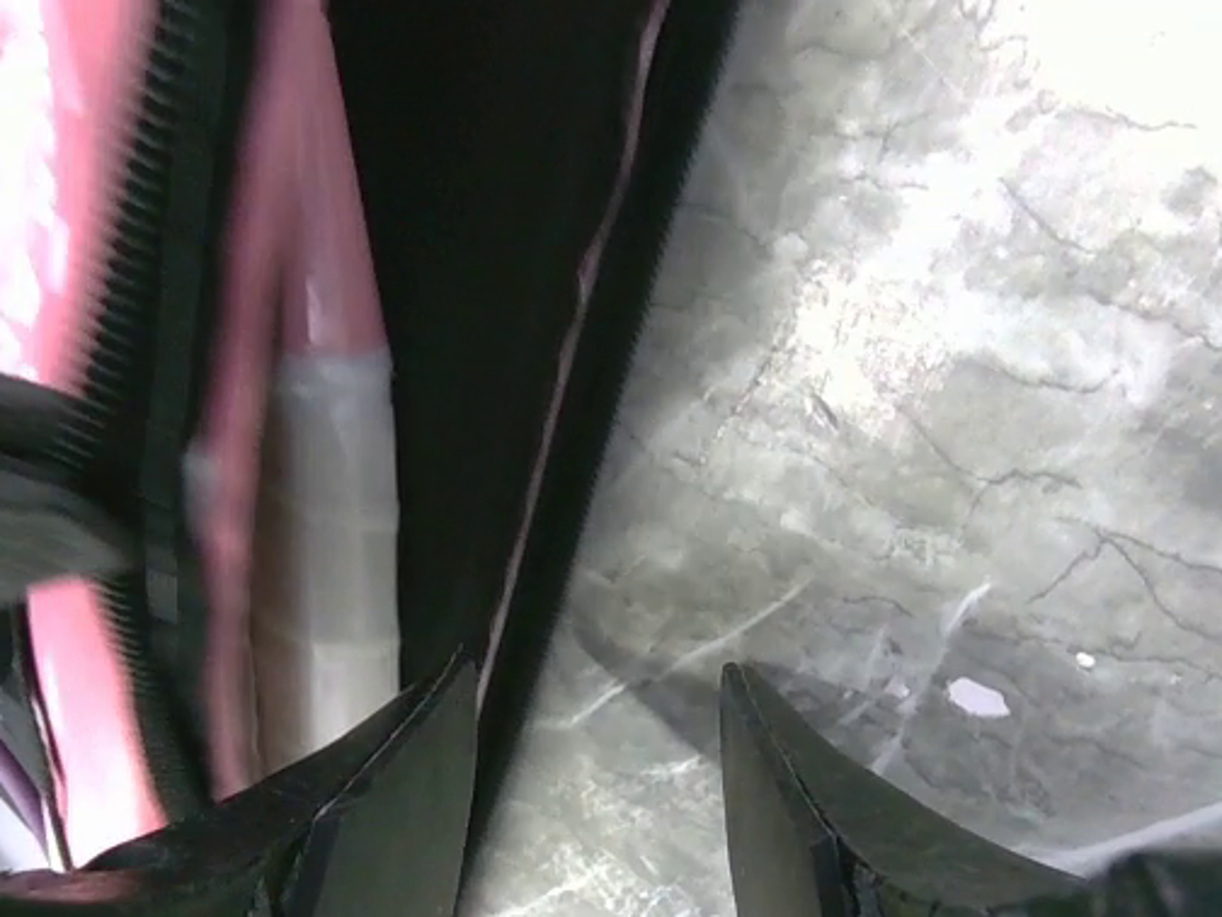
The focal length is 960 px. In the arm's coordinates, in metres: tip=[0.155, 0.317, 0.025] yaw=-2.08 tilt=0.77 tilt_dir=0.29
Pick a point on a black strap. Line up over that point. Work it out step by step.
Black strap: pixel (478, 212)
Where the gripper would land: (645, 656)
Error right in the image ≈ -0.018 m
Error up in the image ≈ 0.069 m
Image right, in the arm's axes = (cos(yaw), sin(yaw)) = (cos(-2.08), sin(-2.08)) = (-0.487, -0.873)
Image up, in the arm's axes = (-sin(yaw), cos(yaw)) = (0.873, -0.487)
Move = error right × image right + error up × image up = -0.018 × (-0.487, -0.873) + 0.069 × (0.873, -0.487) = (0.069, -0.018) m
Goal = tip + move = (0.155, 0.317) + (0.069, -0.018) = (0.224, 0.299) m
Distance to move = √(0.069² + (-0.018)²) = 0.071 m
Lined up already (within 0.02 m)? 0.071 ≥ 0.02, so no
